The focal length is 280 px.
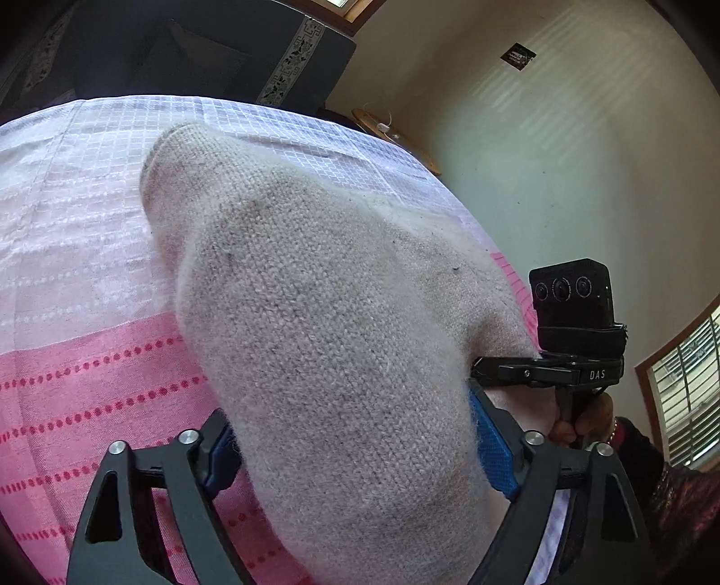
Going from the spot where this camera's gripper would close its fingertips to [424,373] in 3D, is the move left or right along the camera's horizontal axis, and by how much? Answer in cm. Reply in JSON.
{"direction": "right", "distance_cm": 1.8}

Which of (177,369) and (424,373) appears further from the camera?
(177,369)

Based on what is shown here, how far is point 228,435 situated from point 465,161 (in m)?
1.632

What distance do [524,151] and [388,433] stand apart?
1.595 meters

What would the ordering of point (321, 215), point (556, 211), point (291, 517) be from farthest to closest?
point (556, 211), point (321, 215), point (291, 517)

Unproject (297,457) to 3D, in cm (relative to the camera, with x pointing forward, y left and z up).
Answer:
(6.1, 1.6, -3.8)

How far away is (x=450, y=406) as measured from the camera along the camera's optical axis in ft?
0.247

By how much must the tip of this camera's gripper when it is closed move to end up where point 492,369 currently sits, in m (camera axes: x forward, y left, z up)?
(0.017, -0.078, -0.003)

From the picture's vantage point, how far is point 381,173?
1.250ft

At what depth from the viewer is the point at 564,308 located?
0.193 m

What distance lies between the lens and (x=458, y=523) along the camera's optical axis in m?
0.064

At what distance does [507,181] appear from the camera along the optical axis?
121.4 centimetres

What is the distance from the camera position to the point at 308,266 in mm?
72

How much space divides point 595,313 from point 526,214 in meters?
1.328

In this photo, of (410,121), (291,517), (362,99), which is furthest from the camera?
(410,121)

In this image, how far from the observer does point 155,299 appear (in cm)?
10.7

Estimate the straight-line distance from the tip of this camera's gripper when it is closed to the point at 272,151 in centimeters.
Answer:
24.0

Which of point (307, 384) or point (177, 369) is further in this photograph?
point (177, 369)

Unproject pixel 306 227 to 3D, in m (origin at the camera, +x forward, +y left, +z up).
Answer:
(0.076, 0.016, 0.022)

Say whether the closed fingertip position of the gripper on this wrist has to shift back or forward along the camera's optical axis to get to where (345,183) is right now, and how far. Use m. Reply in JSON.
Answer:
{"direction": "forward", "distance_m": 0.161}

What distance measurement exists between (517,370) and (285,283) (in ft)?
0.467

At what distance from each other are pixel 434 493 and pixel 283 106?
1256 mm

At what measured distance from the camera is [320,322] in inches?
2.68

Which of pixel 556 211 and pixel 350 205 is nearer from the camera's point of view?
pixel 350 205

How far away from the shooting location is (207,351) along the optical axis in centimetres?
7.0

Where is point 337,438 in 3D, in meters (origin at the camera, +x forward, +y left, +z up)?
(0.061, 0.006, -0.032)

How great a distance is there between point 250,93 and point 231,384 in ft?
3.701
